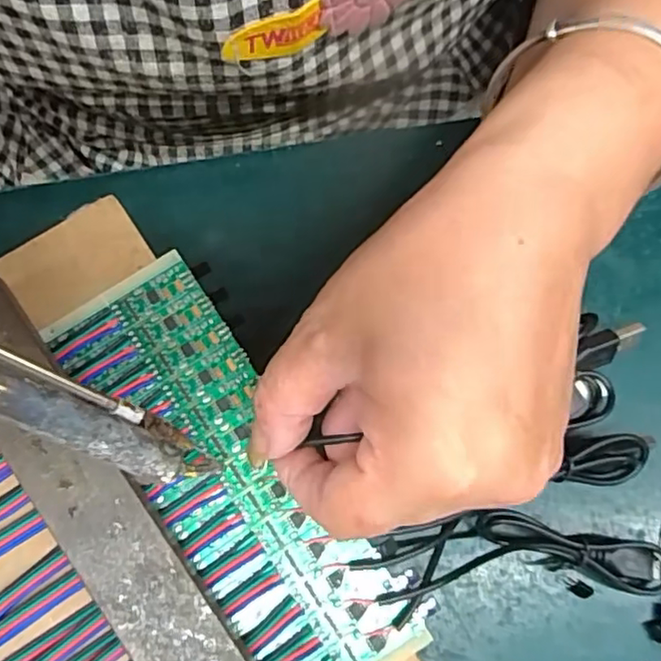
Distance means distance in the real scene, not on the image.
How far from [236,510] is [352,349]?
0.081 meters

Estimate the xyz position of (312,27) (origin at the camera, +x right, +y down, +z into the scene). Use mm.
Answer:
(-8, -102, 214)

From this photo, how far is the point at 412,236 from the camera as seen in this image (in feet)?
0.547

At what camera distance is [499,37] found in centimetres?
36.3

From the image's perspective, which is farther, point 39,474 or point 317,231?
point 317,231

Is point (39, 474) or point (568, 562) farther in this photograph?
point (568, 562)

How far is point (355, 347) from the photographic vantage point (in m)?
0.169

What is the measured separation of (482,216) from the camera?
0.536 feet

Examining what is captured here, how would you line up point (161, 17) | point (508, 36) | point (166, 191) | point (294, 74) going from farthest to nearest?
point (508, 36) > point (166, 191) > point (294, 74) > point (161, 17)

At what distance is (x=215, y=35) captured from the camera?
0.203 meters

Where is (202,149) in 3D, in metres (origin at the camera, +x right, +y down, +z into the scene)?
(-0.068, -0.094, 0.319)

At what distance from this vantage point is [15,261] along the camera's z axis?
0.717ft

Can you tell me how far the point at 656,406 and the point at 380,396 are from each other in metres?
0.185

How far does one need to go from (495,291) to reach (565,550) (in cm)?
14.3

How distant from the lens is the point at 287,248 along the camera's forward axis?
278 millimetres

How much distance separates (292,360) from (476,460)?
0.060 m

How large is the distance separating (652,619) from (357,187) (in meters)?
0.221

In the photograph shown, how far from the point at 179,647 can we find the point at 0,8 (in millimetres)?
217

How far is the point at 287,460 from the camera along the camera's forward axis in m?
0.200

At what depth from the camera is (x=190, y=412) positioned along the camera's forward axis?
21.5 cm

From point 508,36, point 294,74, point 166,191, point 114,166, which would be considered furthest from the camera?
point 508,36

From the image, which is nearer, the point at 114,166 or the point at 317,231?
the point at 317,231

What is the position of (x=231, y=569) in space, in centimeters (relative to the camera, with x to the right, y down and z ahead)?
(-3.5, 8.4, 20.6)
